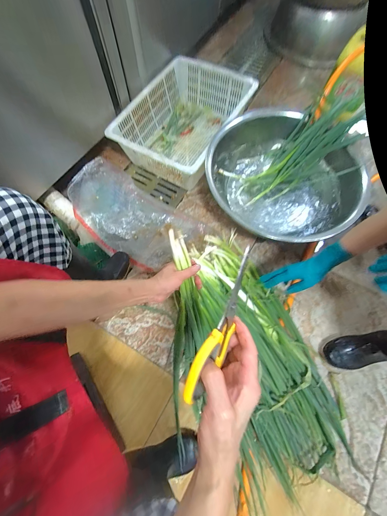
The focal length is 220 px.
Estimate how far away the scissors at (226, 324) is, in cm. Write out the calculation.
Opposite edges: (256, 240), (183, 397)
Physical size parallel to the image plane ≈ 20.1 cm
Size in pixels = √((256 − 183)² + (397 − 240)²) = 173 px
Depth = focal length × physical size / size in pixels = 220 × 20.1 / 173 = 25.6 cm
